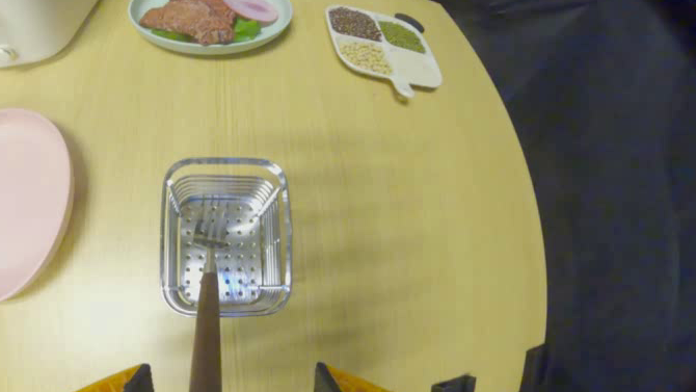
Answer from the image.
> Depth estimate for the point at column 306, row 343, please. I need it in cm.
27.9
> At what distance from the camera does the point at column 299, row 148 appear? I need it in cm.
35.1
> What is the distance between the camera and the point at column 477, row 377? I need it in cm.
32.7
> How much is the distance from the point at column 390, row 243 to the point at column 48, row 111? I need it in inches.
16.0
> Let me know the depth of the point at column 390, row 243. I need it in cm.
34.6
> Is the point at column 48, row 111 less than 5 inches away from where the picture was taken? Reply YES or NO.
NO.
